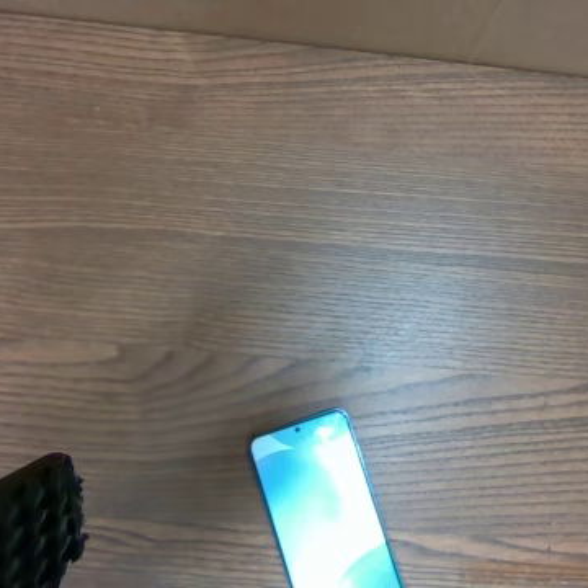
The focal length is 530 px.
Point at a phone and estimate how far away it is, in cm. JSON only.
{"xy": [319, 495], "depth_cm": 38.2}
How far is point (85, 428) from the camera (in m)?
0.381
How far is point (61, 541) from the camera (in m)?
0.083
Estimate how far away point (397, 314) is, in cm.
41.2
